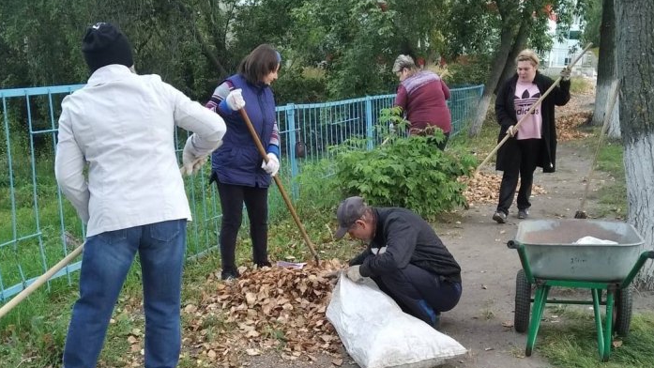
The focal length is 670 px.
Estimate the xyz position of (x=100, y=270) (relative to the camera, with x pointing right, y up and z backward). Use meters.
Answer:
(-1.04, -0.40, -3.09)

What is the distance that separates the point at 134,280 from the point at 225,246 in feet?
2.57

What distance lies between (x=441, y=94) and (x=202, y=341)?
4.21 m

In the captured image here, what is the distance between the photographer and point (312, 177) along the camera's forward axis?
6.97 meters

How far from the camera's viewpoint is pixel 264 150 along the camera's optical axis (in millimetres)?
4664

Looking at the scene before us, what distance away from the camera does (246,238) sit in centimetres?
628

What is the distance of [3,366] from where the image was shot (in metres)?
3.58

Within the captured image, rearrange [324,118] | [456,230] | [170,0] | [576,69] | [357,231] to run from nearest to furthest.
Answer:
[357,231], [456,230], [324,118], [170,0], [576,69]

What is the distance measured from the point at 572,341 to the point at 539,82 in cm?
339

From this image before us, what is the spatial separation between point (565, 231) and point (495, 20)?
41.5 ft

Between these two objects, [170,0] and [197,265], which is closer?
[197,265]

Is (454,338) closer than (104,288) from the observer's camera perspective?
No

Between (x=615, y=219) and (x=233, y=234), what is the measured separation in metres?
4.21

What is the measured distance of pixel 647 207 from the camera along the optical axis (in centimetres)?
463

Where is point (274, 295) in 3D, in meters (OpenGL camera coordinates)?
(-0.36, -0.76, -4.55)

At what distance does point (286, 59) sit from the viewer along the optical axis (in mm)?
16760

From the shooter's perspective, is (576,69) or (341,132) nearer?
(341,132)

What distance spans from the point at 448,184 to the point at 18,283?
13.3ft

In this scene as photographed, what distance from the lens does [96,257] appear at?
3073 mm

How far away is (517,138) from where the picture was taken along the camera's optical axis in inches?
263

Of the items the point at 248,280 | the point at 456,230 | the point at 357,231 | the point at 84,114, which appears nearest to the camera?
the point at 84,114

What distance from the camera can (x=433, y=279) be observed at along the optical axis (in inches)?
159

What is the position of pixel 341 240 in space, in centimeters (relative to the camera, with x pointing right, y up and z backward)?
(13, -54, -634)
